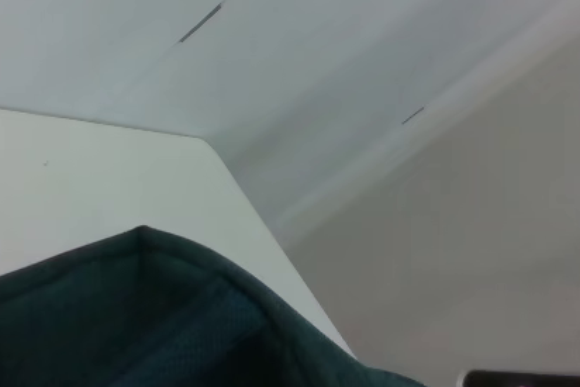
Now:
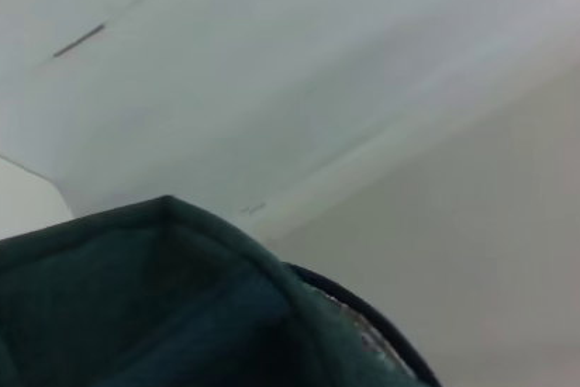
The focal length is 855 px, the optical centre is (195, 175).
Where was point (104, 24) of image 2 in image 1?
[220, 5]
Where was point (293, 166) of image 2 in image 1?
[447, 71]
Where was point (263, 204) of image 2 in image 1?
[423, 110]
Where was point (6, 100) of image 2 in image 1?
[143, 87]
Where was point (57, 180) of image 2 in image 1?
[207, 136]
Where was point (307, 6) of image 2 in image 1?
out of view
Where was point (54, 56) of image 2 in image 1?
[178, 43]
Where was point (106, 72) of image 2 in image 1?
[231, 42]
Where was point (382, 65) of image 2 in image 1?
out of view
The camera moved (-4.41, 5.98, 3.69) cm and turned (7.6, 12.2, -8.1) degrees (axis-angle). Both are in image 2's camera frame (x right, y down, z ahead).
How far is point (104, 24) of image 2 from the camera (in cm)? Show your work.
Match in image 1: (220, 5)
Lens distortion: small
With the camera's turn undone = (220, 5) rotated by (-7.6, -12.2, 8.1) degrees = (54, 111)
Parallax in y = 111 - 24 = 87 px
Pixels from centre = 111 - 175 = -64 px
Depth = (focal length × move down - pixels from centre × move ahead) / parallax = (855 × 5.98 - (-64) × 3.69) / 87 = (5112.9 - (-236.16)) / 87 = 5349.06 / 87 = 61.5 cm
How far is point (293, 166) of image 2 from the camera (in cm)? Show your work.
Match in image 1: (447, 71)
Lens distortion: small
With the camera's turn undone = (447, 71) rotated by (-7.6, -12.2, 8.1) degrees = (261, 209)
Parallax in y = 209 - 166 = 43 px
Pixels from centre = 209 - 175 = 34 px
Depth = (focal length × move down - pixels from centre × move ahead) / parallax = (855 × 5.98 - 34 × 3.69) / 43 = (5112.9 - 125.46) / 43 = 4987.44 / 43 = 116.0 cm
